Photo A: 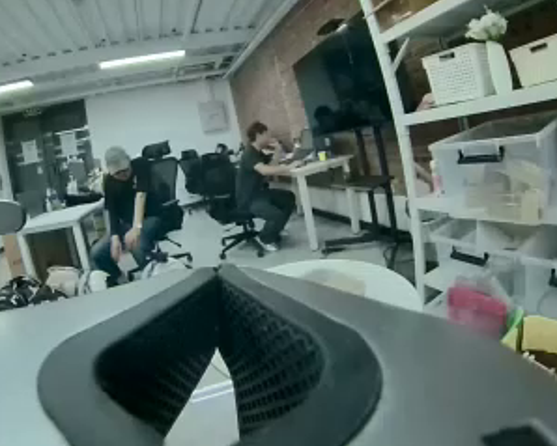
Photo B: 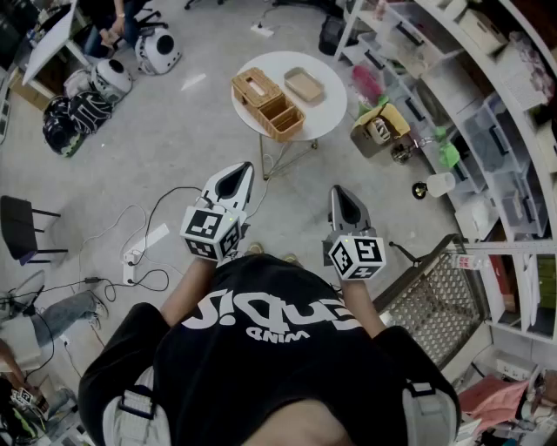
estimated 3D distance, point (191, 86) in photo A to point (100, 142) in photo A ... 1.86 m
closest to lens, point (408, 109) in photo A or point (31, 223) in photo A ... Point (408, 109) in photo A
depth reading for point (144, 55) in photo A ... 2.91 m
